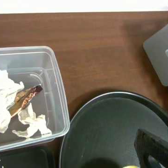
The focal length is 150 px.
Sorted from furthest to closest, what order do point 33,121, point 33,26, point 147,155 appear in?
point 33,26
point 33,121
point 147,155

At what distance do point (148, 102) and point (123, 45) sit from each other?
205mm

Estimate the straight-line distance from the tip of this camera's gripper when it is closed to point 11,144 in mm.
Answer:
217

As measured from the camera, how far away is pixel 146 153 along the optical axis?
0.294ft

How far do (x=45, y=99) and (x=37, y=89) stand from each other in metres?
0.044

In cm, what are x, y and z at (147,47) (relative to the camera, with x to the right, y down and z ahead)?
(21.4, -12.5, 54.9)

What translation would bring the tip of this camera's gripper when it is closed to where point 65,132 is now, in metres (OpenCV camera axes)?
(-0.018, 0.053, 0.177)

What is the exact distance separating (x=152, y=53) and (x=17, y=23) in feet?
1.466

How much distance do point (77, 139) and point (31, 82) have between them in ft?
0.601

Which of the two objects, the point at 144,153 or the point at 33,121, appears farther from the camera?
the point at 33,121

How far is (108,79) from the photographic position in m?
0.467

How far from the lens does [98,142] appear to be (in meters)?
0.385

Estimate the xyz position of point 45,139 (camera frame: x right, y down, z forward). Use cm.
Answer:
(-7.3, 10.6, 28.3)

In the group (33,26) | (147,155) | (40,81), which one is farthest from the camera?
(33,26)

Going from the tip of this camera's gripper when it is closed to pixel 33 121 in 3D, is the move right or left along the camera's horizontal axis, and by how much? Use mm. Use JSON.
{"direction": "left", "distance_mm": 96}

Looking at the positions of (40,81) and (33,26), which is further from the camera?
(33,26)

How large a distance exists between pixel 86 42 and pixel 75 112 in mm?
231

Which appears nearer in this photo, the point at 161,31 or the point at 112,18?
the point at 161,31

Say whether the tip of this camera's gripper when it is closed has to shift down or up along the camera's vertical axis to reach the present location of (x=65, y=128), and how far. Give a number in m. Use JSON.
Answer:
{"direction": "down", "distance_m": 0.048}

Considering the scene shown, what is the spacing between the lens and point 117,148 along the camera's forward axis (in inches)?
15.61

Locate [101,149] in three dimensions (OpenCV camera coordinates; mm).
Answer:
(41, 162, 381)

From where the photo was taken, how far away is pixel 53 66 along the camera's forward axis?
0.315 metres

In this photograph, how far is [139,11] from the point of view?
634mm

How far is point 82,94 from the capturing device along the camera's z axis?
1.383 feet

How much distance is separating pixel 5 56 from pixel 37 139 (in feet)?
0.608

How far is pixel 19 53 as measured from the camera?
0.311 meters

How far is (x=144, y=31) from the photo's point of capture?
598 millimetres
